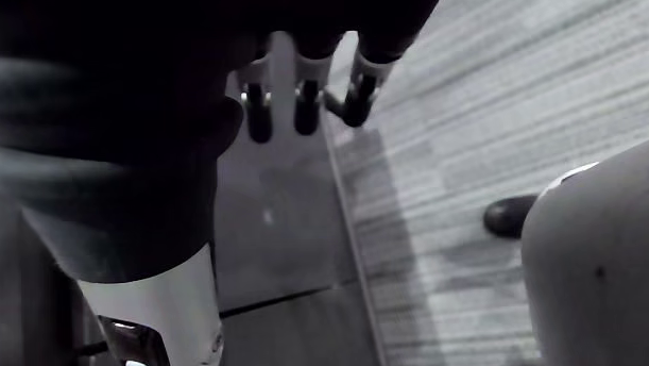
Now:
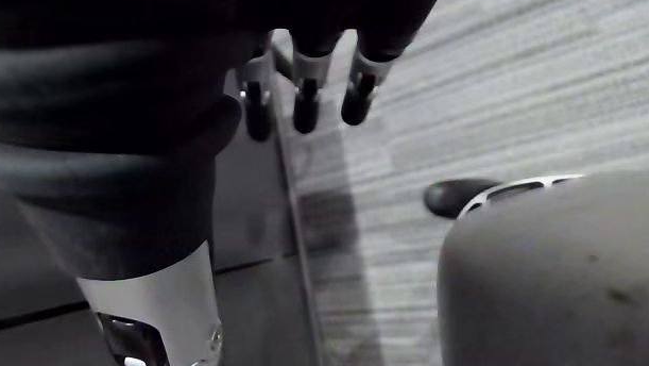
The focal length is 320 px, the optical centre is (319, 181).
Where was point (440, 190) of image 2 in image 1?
[500, 209]
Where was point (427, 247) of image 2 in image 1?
[492, 270]
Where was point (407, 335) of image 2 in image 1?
out of view
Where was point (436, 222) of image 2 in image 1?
[498, 243]
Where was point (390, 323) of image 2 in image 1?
[459, 355]
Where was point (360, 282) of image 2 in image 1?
[422, 311]
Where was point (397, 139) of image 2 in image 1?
[448, 161]
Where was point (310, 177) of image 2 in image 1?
[358, 205]
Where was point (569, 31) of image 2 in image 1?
[622, 37]
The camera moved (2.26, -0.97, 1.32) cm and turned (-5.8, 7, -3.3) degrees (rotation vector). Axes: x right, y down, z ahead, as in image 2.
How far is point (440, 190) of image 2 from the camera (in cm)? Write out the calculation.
Same point in image 1: (500, 209)
Lens distortion: small
Without the rotation = (500, 209) rotated by (5.8, -7, 3.3) degrees = (450, 184)
Shift in x = 450 - 440 = 10 px
Pixels from centre = 450 - 319 = 131 px
Depth = (focal length × move right - pixels from centre × move ahead) / shift = (320 × 2.26 - 131 × 1.32) / 10 = (723.2 - 172.92) / 10 = 550.28 / 10 = 55.0 cm
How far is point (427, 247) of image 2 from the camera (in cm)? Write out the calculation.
Same point in image 1: (492, 270)
Lens distortion: small
Without the rotation = (492, 270) rotated by (5.8, -7, 3.3) degrees = (437, 240)
Shift in x = 437 - 427 = 10 px
Pixels from centre = 437 - 319 = 118 px
Depth = (focal length × move right - pixels from centre × move ahead) / shift = (320 × 2.26 - 118 × 1.32) / 10 = (723.2 - 155.76) / 10 = 567.44 / 10 = 56.7 cm
